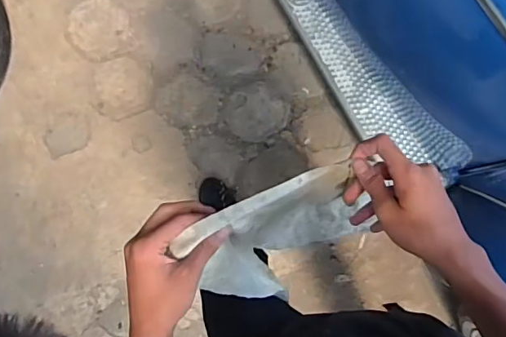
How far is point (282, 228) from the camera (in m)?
0.519
